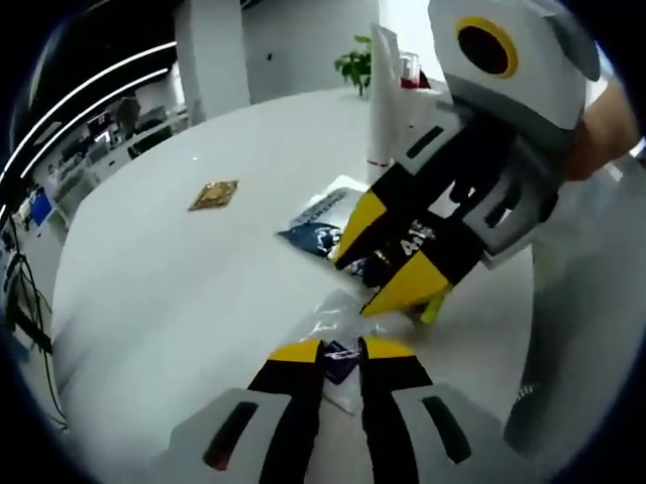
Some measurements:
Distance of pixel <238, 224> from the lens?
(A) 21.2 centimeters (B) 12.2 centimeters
(A)
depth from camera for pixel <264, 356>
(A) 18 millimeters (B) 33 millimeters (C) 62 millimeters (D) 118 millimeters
(D)
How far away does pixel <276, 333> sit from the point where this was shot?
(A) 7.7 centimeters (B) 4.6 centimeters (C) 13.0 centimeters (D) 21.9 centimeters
(C)
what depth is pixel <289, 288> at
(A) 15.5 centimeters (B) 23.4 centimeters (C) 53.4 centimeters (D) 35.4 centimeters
(A)
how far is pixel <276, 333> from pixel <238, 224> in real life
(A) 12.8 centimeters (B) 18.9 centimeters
(A)
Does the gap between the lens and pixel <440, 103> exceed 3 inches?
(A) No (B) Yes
(B)
